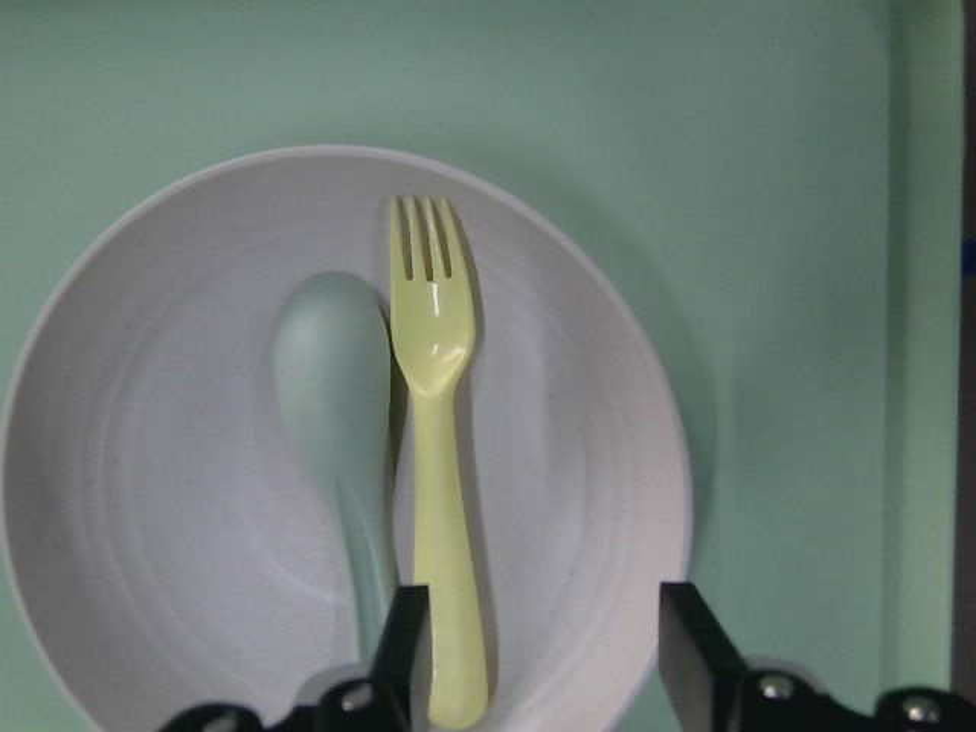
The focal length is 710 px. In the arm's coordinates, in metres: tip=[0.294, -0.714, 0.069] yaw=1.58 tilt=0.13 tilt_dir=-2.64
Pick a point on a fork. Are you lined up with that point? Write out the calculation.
Fork: at (438, 456)
Spot straight below the gripper: (543, 558)
Gap right in the image ≈ -0.031 m
Gap up in the image ≈ 0.032 m
Image right, in the arm's axes = (cos(yaw), sin(yaw)) = (cos(1.58), sin(1.58)) = (-0.009, 1.000)
Image up, in the arm's axes = (-sin(yaw), cos(yaw)) = (-1.000, -0.009)
Move = gap right * image right + gap up * image up = -0.031 * (-0.009, 1.000) + 0.032 * (-1.000, -0.009) = (-0.032, -0.031) m
Target = tip + move = (0.294, -0.714) + (-0.032, -0.031) = (0.262, -0.745) m
Length of the move = sqrt((-0.032)^2 + (-0.031)^2) = 0.045 m
Lined up (within 0.02 m)? 0.045 >= 0.02, so no
